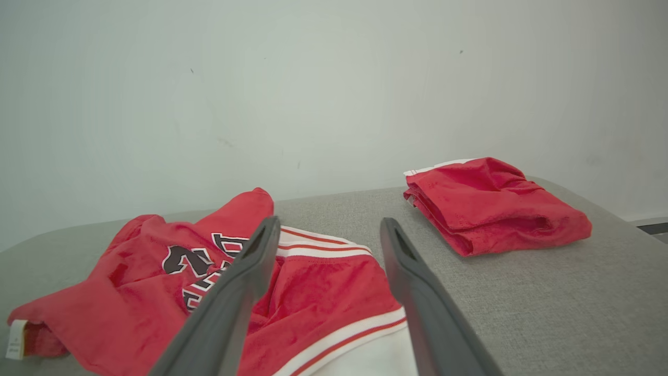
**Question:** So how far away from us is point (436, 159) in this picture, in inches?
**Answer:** 23 in

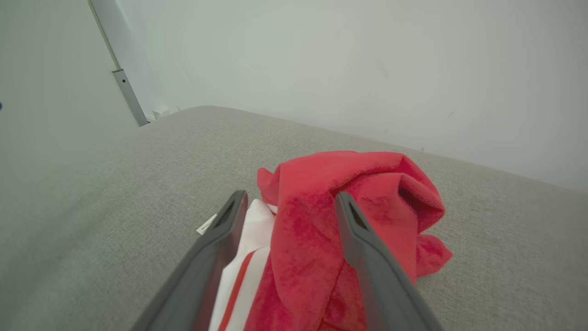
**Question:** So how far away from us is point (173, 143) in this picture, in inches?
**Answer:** 14 in

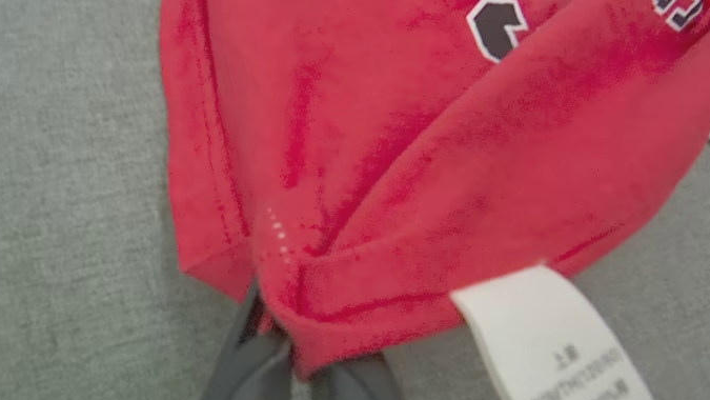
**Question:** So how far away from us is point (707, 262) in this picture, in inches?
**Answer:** 8 in

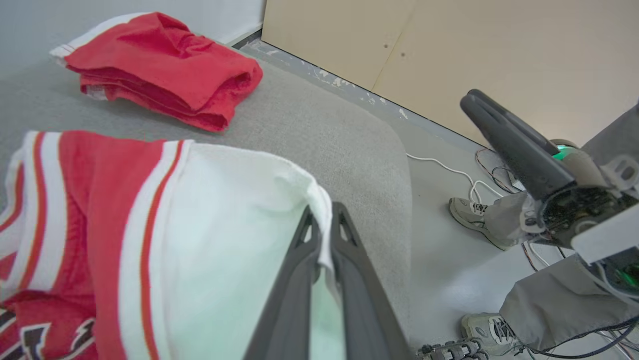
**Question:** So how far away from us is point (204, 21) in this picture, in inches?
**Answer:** 27 in

